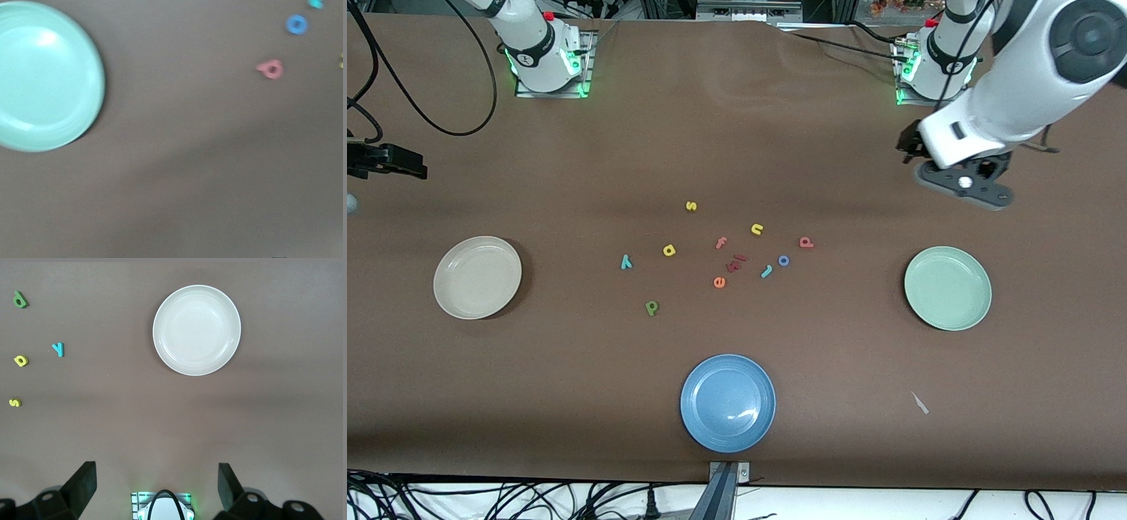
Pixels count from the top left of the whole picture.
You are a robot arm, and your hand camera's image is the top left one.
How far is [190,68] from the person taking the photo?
1.618 feet

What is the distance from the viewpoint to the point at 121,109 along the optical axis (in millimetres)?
508

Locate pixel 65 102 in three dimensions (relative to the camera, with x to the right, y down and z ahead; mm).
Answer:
(-150, -38, 500)

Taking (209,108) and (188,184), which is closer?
(209,108)

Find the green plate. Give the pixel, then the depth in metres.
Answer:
(26, 75), 0.490 metres

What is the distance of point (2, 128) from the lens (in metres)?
0.500

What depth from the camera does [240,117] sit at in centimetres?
51.3

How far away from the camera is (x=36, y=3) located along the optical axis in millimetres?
469

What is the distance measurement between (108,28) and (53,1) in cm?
7.8

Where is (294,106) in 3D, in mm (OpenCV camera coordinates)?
(186, -34, 511)

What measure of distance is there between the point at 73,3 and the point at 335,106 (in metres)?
0.405

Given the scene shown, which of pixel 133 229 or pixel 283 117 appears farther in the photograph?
pixel 133 229

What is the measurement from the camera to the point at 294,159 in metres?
0.533

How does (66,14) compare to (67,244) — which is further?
(67,244)

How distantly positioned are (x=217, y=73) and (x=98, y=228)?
0.309m

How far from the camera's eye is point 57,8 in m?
0.471

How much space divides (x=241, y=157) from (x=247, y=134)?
3.8cm

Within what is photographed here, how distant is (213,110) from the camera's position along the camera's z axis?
1.674 ft
